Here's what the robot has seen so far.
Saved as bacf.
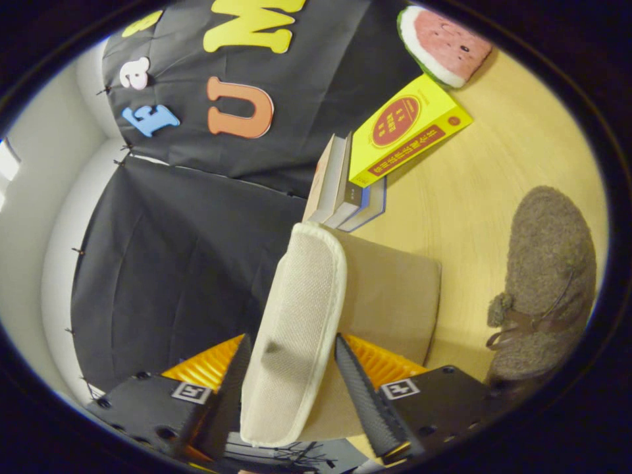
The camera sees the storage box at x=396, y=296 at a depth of 16.9 cm.
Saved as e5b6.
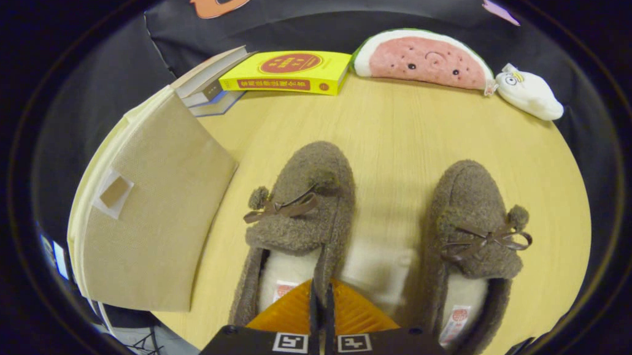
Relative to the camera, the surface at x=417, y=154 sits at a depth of 23.0 cm.
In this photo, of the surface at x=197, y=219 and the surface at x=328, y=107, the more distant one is the surface at x=328, y=107.
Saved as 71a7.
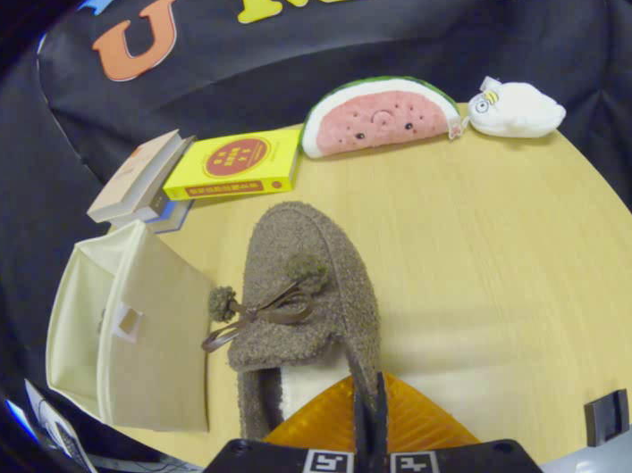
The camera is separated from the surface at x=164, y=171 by 56.9 cm.
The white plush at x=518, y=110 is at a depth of 38.0 cm.
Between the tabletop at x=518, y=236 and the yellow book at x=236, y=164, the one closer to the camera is the tabletop.
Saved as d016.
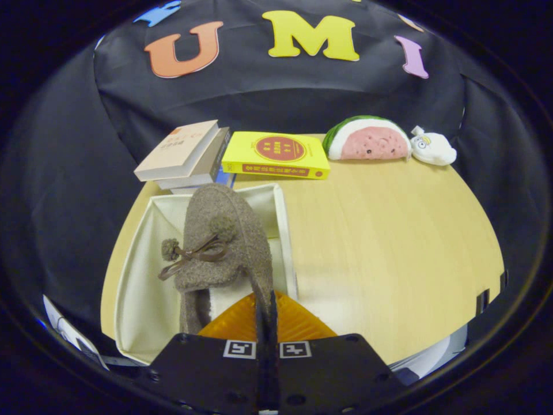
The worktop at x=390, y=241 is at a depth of 32.1 cm.
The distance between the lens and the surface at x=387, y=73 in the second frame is 32.0 cm.
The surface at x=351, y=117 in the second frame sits 29.1 cm from the camera.
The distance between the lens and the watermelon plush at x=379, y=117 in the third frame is 45.5 cm.
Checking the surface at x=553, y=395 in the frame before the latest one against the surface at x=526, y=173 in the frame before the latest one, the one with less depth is the surface at x=553, y=395 in the frame before the latest one.
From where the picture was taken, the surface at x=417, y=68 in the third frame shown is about 61.6 cm away.
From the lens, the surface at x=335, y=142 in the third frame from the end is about 26.2 cm away.
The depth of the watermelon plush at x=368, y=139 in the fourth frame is 43.7 cm.
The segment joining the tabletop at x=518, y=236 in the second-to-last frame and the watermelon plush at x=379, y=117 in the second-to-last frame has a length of 32.1 cm.
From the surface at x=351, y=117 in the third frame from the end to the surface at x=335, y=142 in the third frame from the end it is 6.7 cm.
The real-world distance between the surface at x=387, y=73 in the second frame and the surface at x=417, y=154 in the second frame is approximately 22.6 cm.
